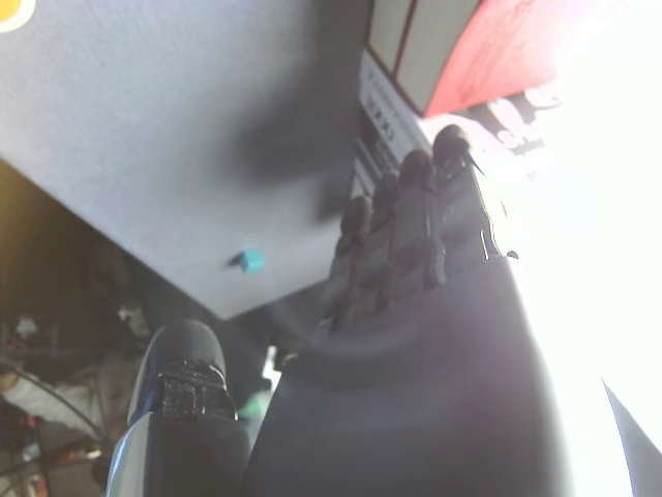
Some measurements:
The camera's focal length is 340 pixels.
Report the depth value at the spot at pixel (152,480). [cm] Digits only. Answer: 6.2
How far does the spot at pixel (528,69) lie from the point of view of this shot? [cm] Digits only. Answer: 19.8
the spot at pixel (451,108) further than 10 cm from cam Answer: Yes.
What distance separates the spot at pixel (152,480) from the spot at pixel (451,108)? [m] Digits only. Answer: 0.212
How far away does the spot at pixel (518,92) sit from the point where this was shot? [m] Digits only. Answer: 0.213
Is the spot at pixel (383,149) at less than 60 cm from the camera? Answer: Yes.
